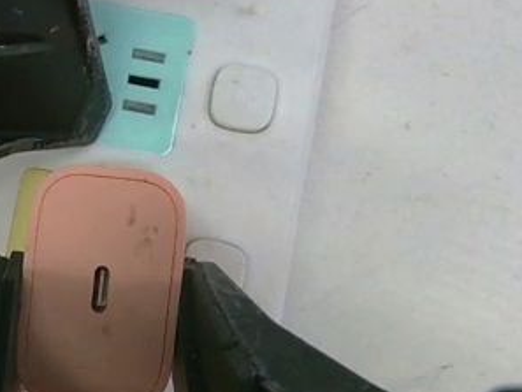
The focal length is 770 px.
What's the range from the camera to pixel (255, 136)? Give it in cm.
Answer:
18.4 centimeters from the camera.
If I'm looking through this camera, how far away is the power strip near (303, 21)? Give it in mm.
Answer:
It's about 187 millimeters away.
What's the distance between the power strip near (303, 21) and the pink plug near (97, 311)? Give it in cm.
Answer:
~9.4 centimeters
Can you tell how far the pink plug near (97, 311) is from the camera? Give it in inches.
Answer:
Around 5.0 inches.
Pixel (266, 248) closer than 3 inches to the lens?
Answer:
no
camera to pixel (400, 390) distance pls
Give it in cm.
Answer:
I'd estimate 22.0 centimeters.
